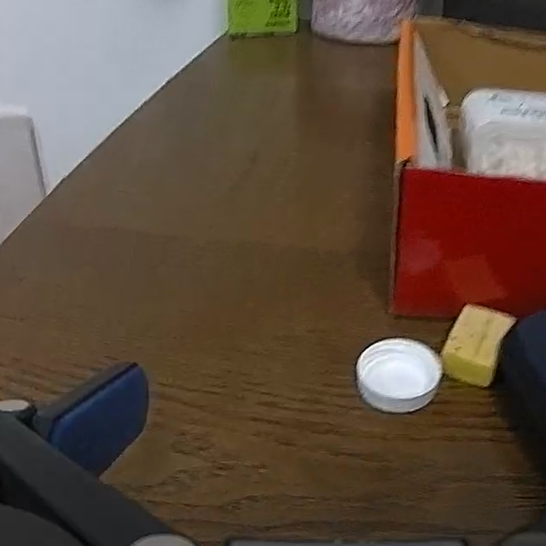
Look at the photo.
Pushing the yellow block at x=476, y=335 leftward: does that bring it nearer the image centre? -> Yes.
Which side of the photo is the white plastic container at x=525, y=135 on, right or left? -> Right.
If I flick the yellow block at x=476, y=335 sideways toward whichever left-or-right border of the image is farthest, does it go right or left? -> Left.
